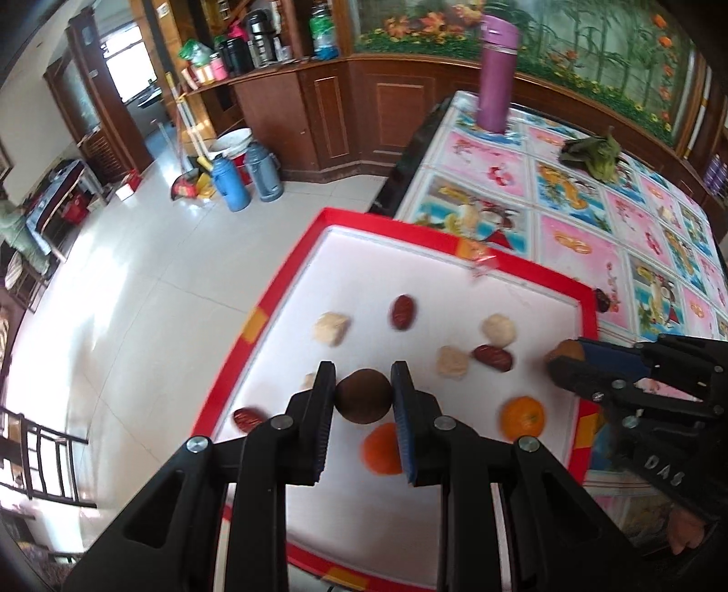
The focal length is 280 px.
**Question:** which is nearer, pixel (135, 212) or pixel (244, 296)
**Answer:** pixel (244, 296)

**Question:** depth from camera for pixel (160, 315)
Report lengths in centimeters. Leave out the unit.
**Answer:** 116.7

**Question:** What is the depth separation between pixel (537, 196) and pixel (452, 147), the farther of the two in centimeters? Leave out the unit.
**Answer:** 5.2

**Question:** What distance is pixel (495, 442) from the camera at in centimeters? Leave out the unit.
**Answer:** 7.1

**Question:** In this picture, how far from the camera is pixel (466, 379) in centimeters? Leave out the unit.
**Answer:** 18.3

